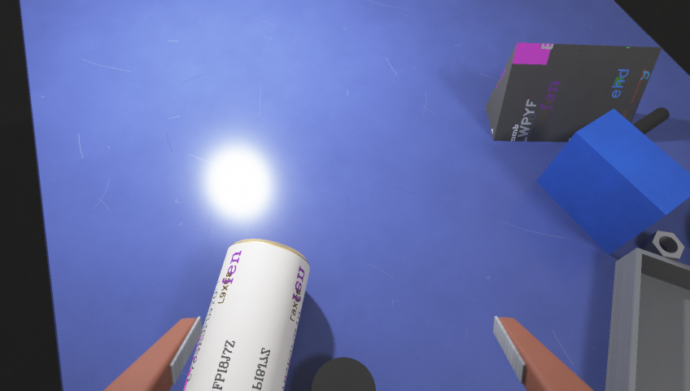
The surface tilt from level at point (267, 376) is 43°.
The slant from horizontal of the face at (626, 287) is 90°.
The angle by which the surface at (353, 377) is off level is 0°.
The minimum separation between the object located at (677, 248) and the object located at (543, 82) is 110 mm.
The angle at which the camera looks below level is 60°.
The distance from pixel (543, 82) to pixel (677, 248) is 194 mm.
